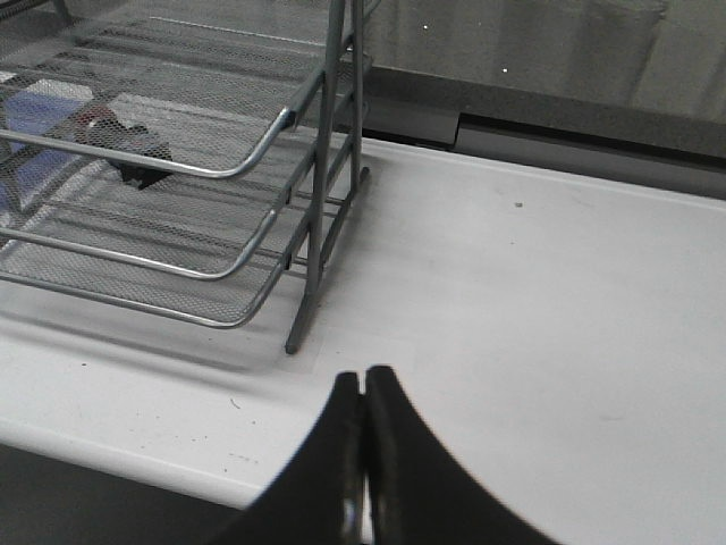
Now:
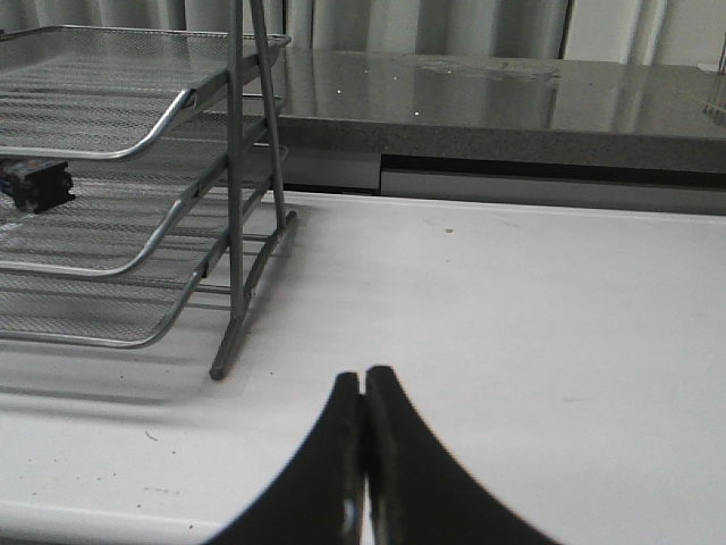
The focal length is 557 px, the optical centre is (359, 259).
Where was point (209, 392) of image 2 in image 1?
[283, 365]
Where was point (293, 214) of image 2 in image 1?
[366, 170]
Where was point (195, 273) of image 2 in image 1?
[279, 265]
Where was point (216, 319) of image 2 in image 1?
[291, 287]
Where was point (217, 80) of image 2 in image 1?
[314, 88]
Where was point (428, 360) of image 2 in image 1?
[480, 356]
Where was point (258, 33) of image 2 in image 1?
[356, 16]
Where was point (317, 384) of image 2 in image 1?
hidden
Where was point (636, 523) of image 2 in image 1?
out of view
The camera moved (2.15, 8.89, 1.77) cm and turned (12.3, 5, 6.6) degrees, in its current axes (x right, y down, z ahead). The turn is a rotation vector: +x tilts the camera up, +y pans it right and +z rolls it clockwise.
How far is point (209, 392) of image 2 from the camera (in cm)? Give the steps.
Same point in image 1: (283, 365)
Lens distortion: small
With the camera's turn undone = (283, 365) rotated by (-12.3, -5, -6.6) degrees = (247, 511)
Disparity in y = 511 - 392 = 119 px
Pixels from centre = 511 - 259 = 252 px
Depth = (focal length * move down - pixels from centre * move ahead) / disparity = (557 * 8.89 - 252 * 1.77) / 119 = (4951.73 - 446.04) / 119 = 4505.69 / 119 = 37.9 cm
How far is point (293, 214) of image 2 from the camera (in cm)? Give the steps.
Same point in image 1: (366, 170)
Lens distortion: small
With the camera's turn undone = (366, 170) rotated by (-12.3, -5, -6.6) degrees = (314, 293)
Disparity in y = 293 - 214 = 79 px
Pixels from centre = 293 - 259 = 34 px
Depth = (focal length * move down - pixels from centre * move ahead) / disparity = (557 * 8.89 - 34 * 1.77) / 79 = (4951.73 - 60.18) / 79 = 4891.55 / 79 = 61.9 cm
